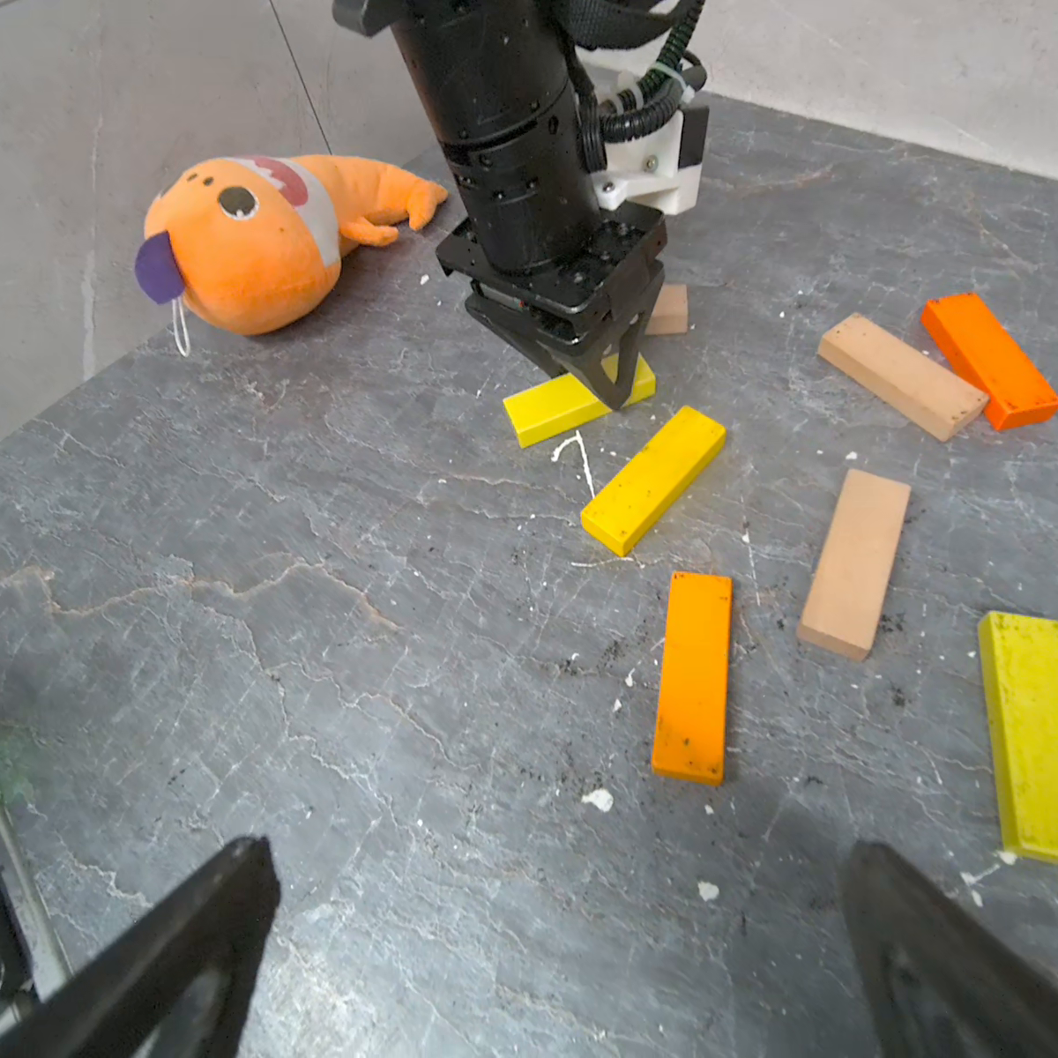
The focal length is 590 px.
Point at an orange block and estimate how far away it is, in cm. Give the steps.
Pixel: (696, 676)
Edge pixels: (686, 779), (707, 575)
Apparent size = sqrt((707 - 686)^2 + (779 - 575)^2) = 205 px
Physical size: about 8.7 cm
Distance from the camera = focal length * physical size / apparent size = 590 * 8.7 / 205 = 25.0 cm
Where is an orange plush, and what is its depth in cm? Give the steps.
Pixel: (247, 248)
Edge pixels: (139, 247), (391, 244)
Apparent size = sqrt((391 - 139)^2 + (247 - 244)^2) = 252 px
Physical size: about 17.2 cm
Distance from the camera = focal length * physical size / apparent size = 590 * 17.2 / 252 = 40.3 cm
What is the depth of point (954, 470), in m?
0.312
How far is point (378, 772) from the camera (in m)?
0.270
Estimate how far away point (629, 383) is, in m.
0.325
